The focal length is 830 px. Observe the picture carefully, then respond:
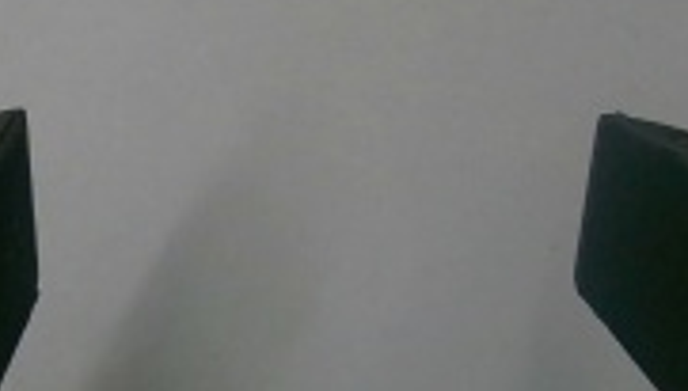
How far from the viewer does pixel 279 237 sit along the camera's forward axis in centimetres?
15.9

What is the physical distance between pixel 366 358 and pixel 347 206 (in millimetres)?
30

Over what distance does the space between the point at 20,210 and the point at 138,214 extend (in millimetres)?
64

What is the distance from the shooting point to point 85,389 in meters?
0.139

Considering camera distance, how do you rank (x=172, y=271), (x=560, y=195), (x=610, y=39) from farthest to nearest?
(x=610, y=39) → (x=560, y=195) → (x=172, y=271)

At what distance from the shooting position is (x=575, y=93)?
191 millimetres

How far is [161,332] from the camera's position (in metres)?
0.146

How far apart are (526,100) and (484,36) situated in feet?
0.059

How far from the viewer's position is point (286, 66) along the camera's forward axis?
0.577 ft

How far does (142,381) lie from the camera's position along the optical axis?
14.2cm

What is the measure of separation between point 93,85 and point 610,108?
11.2 centimetres

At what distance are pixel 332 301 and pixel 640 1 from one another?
0.361ft

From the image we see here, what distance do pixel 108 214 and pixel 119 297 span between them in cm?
1.6

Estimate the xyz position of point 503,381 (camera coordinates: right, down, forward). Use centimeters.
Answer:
(2.8, 3.4, 15.8)

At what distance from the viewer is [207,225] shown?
0.514 ft

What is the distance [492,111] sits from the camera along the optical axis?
0.601ft

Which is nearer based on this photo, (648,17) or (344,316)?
(344,316)

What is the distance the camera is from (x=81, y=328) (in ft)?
0.469

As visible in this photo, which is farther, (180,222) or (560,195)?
(560,195)

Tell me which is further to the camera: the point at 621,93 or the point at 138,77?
the point at 621,93

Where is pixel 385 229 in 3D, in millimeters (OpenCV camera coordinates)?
(8, 7, 165)

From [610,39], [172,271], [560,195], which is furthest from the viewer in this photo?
[610,39]

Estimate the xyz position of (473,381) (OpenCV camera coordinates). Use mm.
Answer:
(23, 34, 157)
